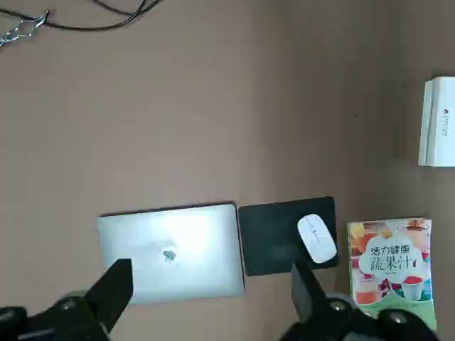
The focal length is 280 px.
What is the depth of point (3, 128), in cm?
58.0
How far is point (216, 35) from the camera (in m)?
0.549
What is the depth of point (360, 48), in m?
0.550
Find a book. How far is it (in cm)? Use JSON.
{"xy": [389, 264], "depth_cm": 60.1}
